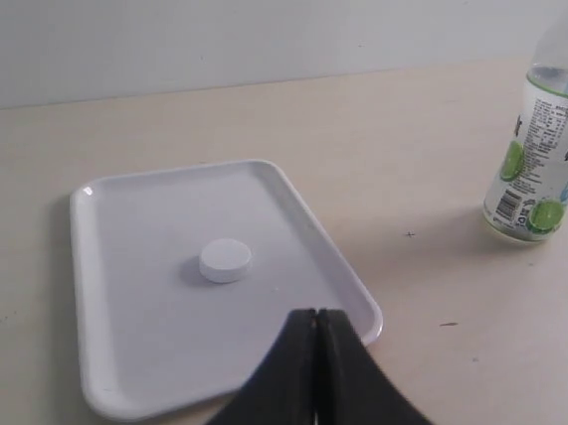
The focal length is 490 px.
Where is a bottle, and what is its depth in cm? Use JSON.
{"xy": [544, 149], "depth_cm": 39.6}
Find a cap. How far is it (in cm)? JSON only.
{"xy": [225, 259], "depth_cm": 37.9}
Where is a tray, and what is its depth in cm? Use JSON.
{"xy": [120, 397], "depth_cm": 29.2}
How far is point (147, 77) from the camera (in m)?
0.648
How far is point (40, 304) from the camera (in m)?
0.348
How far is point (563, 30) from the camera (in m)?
0.369
